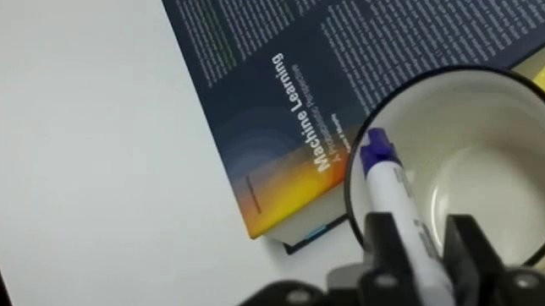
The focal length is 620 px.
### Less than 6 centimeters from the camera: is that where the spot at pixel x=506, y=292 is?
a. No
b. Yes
a. No

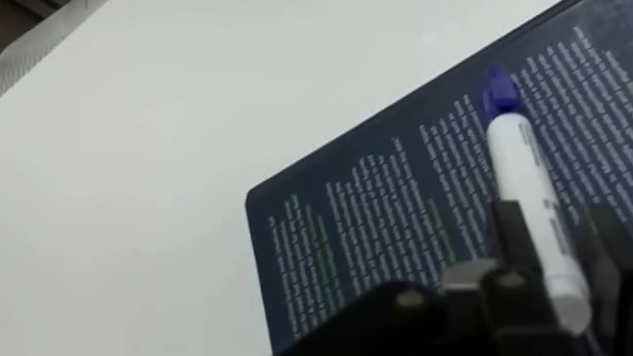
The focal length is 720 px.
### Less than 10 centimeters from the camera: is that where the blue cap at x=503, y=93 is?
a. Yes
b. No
b. No

